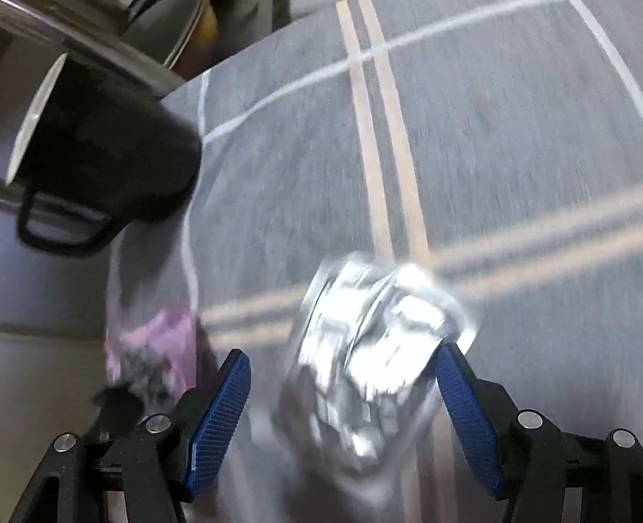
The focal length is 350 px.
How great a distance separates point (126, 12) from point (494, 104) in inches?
34.59

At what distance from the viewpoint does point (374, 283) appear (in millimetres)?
136

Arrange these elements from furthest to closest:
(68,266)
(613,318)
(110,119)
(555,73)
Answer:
(68,266), (110,119), (555,73), (613,318)

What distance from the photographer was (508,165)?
0.121 metres

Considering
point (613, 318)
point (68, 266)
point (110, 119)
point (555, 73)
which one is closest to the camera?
point (613, 318)

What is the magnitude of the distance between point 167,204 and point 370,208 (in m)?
0.134

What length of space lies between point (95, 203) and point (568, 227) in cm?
24.0

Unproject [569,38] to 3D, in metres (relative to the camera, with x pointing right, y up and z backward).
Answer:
(0.116, 0.109, -0.109)

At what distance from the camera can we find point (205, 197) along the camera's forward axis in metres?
0.199

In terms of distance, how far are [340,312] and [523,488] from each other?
9.6cm

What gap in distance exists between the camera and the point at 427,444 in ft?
0.385

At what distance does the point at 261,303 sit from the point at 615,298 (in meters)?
0.154

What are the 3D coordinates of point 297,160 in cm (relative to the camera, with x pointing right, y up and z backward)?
(-1.3, 5.1, -17.1)

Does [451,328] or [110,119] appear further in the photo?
[110,119]

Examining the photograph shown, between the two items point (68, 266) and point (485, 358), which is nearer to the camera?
point (485, 358)

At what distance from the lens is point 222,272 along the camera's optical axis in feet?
0.595

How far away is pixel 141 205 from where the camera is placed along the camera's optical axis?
0.197 m

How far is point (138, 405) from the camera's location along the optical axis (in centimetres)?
14.5

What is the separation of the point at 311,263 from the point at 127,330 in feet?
0.521

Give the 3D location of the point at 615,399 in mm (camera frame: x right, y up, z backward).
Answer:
(105, -50, -84)

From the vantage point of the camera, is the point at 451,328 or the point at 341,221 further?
the point at 341,221

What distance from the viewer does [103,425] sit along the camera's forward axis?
0.386 ft

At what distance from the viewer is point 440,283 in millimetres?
128
